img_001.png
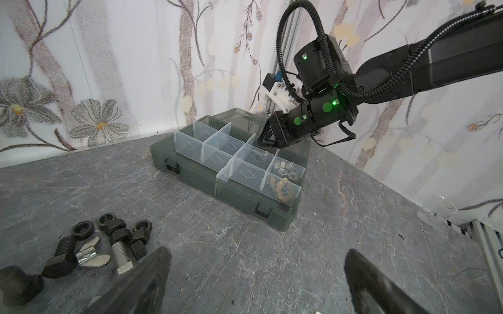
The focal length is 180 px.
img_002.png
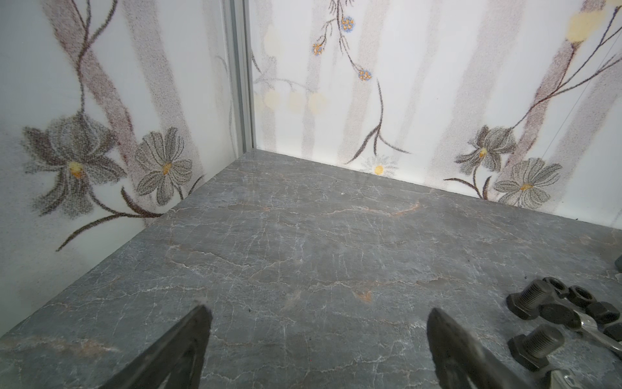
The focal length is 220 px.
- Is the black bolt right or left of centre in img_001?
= left
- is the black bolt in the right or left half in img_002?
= right
